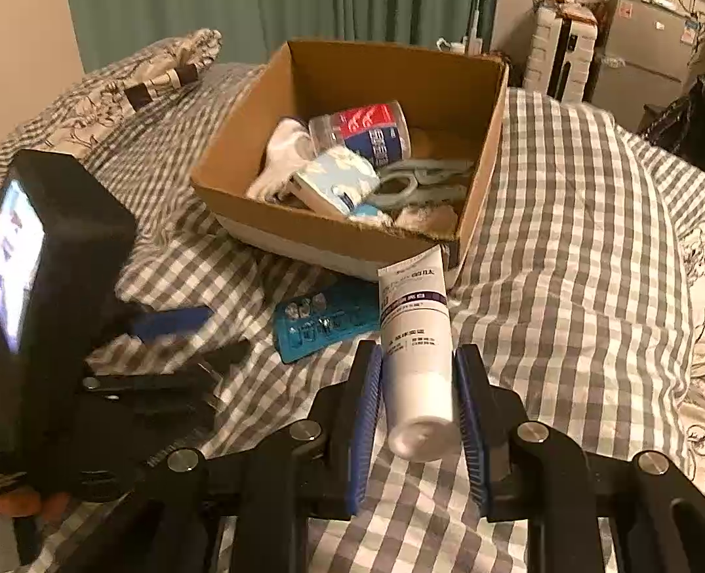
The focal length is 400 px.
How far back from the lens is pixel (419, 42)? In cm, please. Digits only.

190.0

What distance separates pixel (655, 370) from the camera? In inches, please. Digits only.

8.1

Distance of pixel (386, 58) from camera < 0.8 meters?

yes

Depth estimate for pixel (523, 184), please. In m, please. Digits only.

0.338

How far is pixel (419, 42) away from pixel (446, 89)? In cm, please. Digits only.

194.8

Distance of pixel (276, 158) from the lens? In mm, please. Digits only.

358

